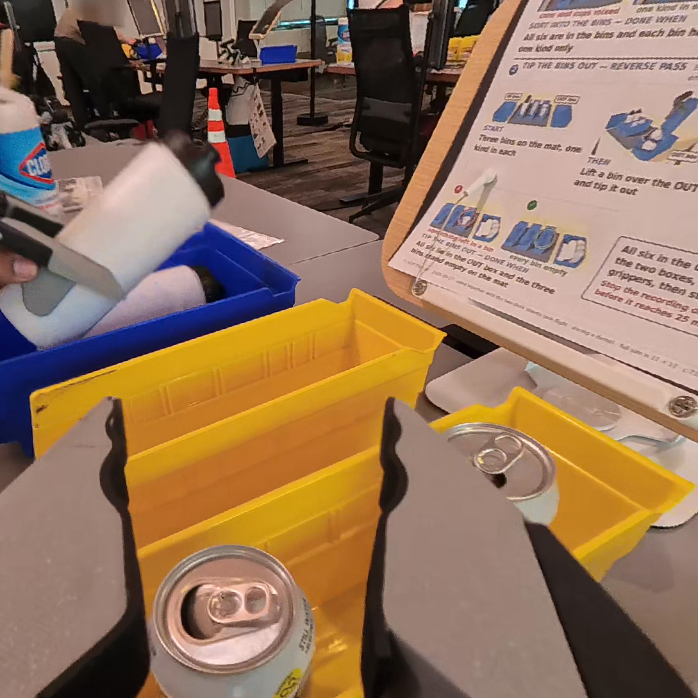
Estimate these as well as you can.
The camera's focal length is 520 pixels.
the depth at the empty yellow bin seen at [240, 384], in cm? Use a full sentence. Looking through the camera, the empty yellow bin seen at [240, 384] is about 42.0 centimetres away.
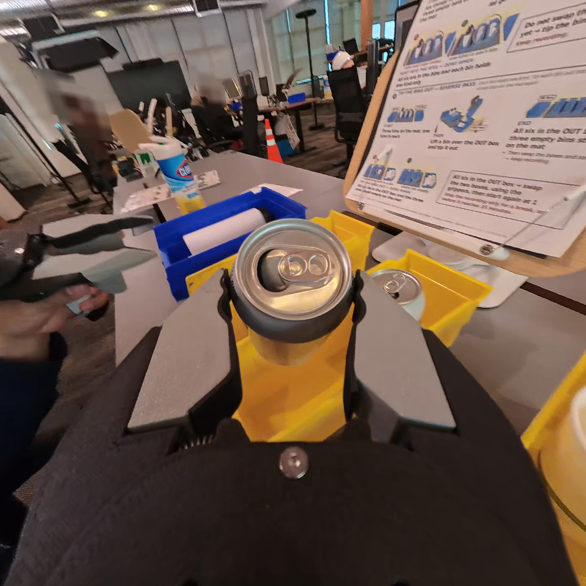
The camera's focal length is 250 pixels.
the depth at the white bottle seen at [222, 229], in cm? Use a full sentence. Looking through the camera, the white bottle seen at [222, 229] is about 56.3 centimetres away.
